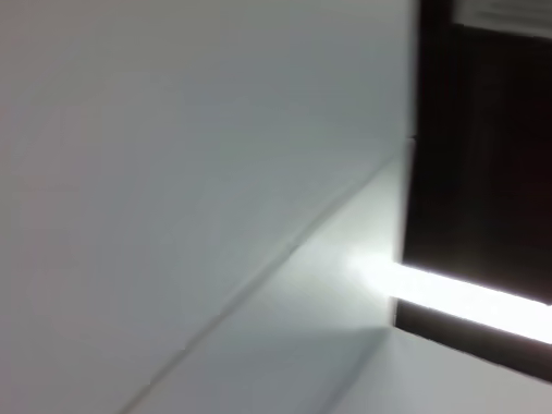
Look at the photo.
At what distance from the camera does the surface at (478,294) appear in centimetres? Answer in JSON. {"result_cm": 309}
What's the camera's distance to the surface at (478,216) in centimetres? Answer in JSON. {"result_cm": 315}
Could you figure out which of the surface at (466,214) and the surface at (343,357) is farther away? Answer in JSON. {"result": "surface at (466,214)"}
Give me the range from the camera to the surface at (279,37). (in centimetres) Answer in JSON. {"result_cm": 66}
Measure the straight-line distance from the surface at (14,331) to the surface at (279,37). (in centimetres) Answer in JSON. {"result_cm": 37}
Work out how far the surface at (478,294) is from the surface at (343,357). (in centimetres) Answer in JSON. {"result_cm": 220}
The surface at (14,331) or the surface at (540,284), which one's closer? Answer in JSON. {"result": "surface at (14,331)"}
